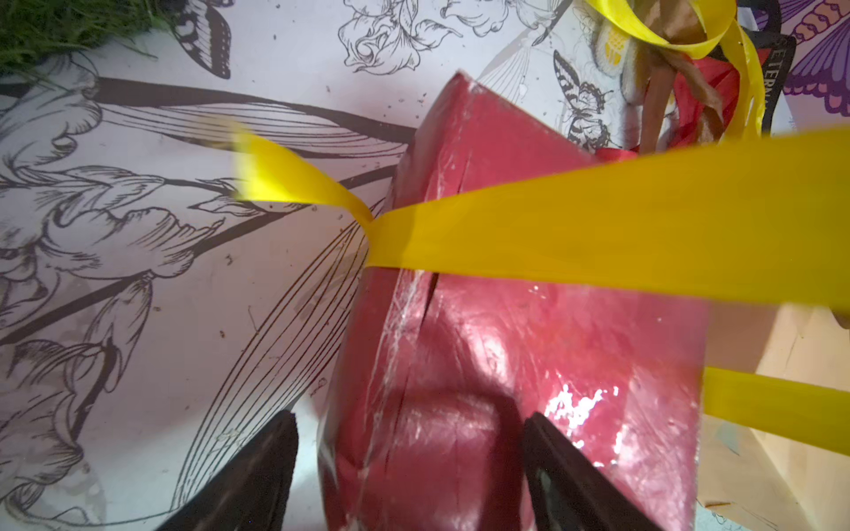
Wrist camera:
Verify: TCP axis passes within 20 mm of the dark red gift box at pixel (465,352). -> nope
